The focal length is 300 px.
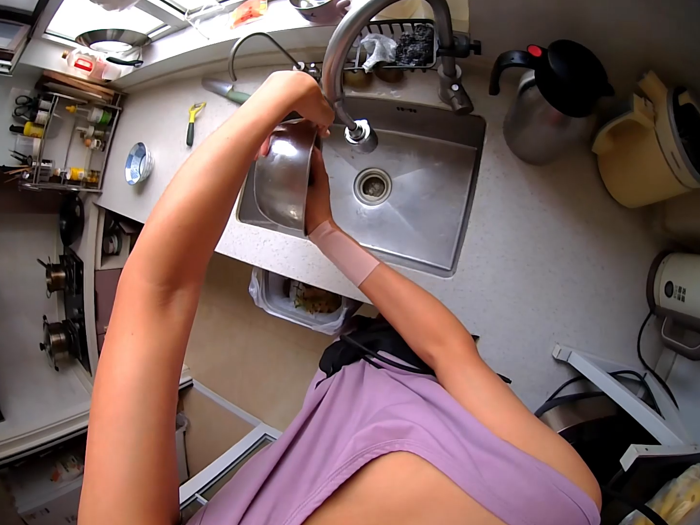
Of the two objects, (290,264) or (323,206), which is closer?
(323,206)

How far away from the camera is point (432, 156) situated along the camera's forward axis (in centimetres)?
81.3

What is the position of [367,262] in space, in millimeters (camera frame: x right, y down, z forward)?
(22, 0, 383)

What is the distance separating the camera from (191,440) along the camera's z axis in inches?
79.35

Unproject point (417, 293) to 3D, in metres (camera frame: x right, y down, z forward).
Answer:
(0.084, 0.038, 0.364)

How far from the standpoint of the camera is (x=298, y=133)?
13.32 inches

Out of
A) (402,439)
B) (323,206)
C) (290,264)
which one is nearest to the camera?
(402,439)

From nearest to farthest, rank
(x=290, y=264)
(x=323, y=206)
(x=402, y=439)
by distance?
1. (x=402, y=439)
2. (x=323, y=206)
3. (x=290, y=264)

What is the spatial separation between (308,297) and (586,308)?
2.423 ft

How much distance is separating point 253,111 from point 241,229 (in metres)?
0.535

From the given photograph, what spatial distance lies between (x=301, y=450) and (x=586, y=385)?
2.056 ft

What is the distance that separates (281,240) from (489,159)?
493mm

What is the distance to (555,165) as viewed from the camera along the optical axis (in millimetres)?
477

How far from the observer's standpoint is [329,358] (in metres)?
0.521

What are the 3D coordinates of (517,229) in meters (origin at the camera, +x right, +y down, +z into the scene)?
(0.333, -0.065, 0.522)

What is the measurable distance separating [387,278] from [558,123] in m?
0.366

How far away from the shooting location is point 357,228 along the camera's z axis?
87.2 centimetres

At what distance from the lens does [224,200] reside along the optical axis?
0.204 m

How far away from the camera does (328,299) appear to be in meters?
0.887

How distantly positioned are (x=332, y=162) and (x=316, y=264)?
1.293ft

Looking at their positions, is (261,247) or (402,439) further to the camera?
(261,247)

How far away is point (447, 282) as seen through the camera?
572mm
